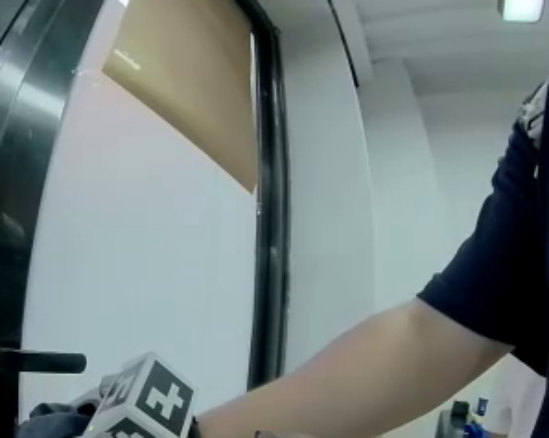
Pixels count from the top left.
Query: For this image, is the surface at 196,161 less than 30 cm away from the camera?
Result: No
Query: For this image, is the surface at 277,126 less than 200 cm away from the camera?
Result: Yes
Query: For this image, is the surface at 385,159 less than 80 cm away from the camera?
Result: No
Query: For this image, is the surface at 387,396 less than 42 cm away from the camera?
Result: Yes
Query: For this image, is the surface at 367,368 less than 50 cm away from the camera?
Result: Yes
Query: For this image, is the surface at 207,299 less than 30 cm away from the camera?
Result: No
